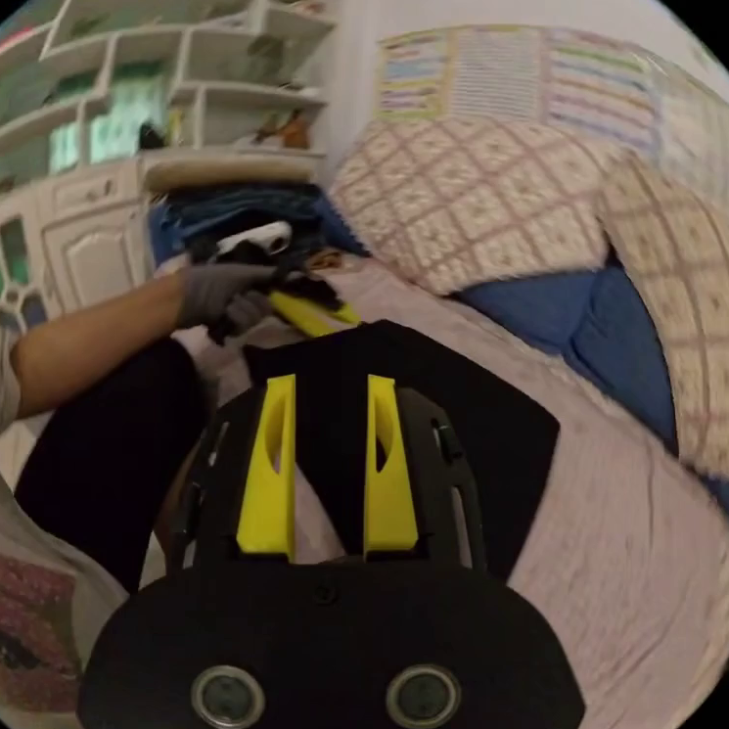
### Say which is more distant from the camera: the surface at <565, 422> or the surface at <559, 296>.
the surface at <559, 296>

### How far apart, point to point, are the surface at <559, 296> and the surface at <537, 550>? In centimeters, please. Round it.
roughly 72 centimeters

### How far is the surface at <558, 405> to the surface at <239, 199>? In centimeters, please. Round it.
roughly 105 centimeters

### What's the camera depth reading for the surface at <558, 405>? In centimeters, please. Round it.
roughly 56 centimeters

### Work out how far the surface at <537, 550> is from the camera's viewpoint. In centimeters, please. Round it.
roughly 30 centimeters

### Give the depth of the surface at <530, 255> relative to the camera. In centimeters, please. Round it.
roughly 73 centimeters

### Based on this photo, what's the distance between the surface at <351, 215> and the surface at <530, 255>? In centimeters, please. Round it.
roughly 76 centimeters

